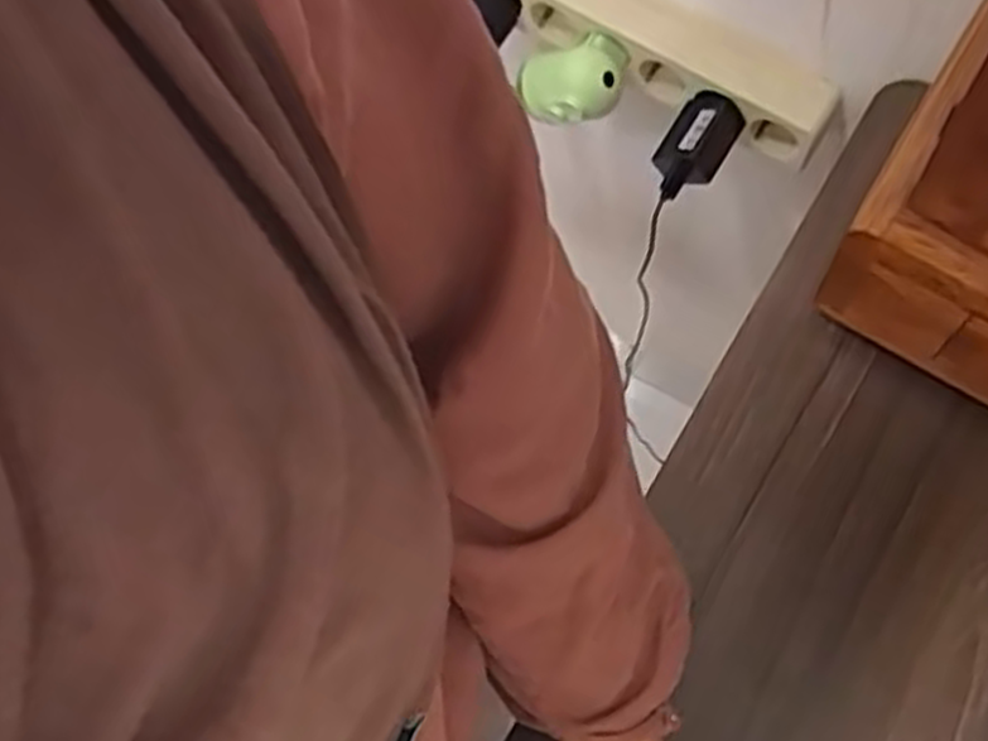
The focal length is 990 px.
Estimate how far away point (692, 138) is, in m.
0.672
